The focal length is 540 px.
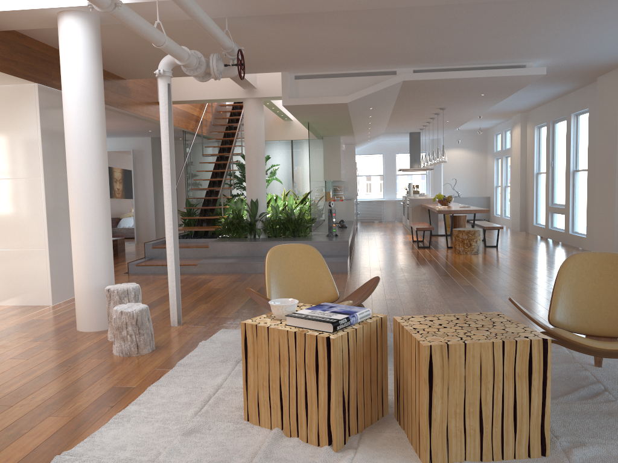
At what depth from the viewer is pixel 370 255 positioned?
8.84 meters

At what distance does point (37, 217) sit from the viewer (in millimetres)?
5511

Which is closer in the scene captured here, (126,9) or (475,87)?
(126,9)

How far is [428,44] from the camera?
5916 mm

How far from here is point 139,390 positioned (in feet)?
10.3

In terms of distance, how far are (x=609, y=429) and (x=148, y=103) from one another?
739cm

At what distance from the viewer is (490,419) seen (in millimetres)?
2231

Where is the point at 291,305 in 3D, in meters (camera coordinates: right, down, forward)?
(-0.09, 0.37, 2.64)

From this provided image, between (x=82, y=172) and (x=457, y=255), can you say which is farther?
(x=457, y=255)

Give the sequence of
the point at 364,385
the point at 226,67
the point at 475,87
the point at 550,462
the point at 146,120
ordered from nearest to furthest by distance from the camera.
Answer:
the point at 550,462, the point at 364,385, the point at 226,67, the point at 475,87, the point at 146,120

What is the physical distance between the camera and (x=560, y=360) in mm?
3470

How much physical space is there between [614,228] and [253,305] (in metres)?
5.47

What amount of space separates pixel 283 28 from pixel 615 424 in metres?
4.27

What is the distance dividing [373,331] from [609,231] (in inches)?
261

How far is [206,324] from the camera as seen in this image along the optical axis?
4657 millimetres

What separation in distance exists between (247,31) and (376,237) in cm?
729

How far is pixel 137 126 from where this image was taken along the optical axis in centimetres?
992

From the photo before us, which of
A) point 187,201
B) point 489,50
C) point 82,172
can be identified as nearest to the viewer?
point 82,172

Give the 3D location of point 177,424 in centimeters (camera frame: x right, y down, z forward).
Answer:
(-66, 96, 267)

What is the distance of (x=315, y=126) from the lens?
9827mm

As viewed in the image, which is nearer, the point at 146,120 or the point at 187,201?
the point at 146,120

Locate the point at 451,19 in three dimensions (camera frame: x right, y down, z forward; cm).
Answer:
(134, -200, 504)

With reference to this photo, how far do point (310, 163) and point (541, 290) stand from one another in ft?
15.4
